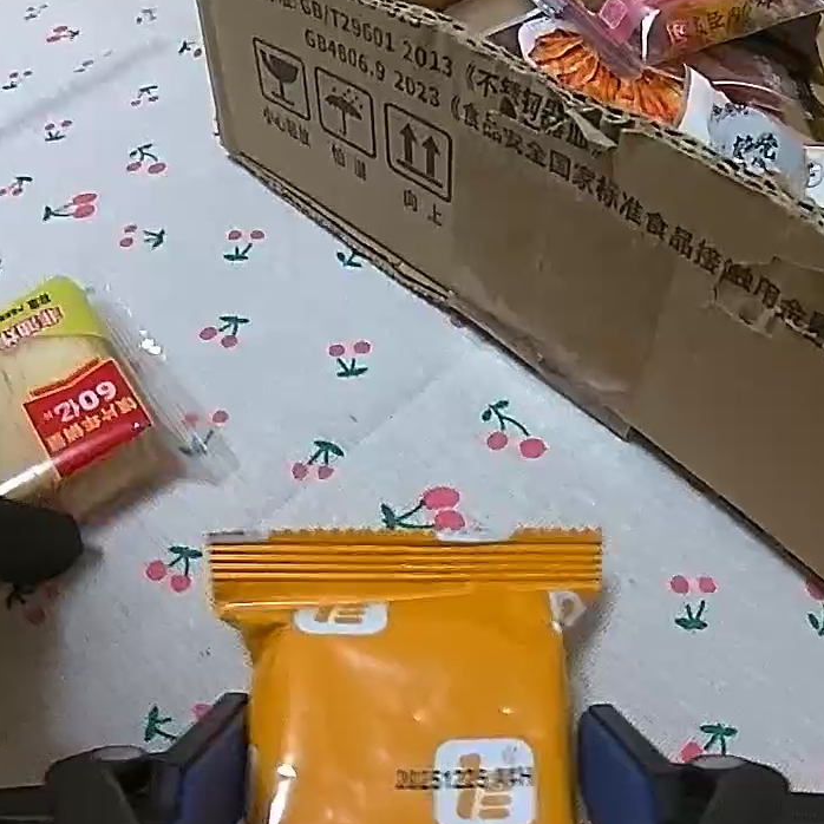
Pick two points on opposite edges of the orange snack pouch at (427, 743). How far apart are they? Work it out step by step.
Actual size ≈ 4.9 cm
Edges: (250, 745), (570, 743)
Size in pixels = sqrt((570 - 250)^2 + (745 - 743)^2) = 320 px
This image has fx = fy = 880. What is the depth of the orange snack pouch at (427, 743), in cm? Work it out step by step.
Distance from the camera = focal length * actual size / size in pixels = 880 * 4.9 / 320 = 13.5 cm
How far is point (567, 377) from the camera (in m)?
0.199
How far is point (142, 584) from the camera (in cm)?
18.1
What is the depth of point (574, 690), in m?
0.171
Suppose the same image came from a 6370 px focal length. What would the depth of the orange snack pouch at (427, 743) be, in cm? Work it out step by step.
Distance from the camera = focal length * actual size / size in pixels = 6370 * 4.9 / 320 = 97.5 cm
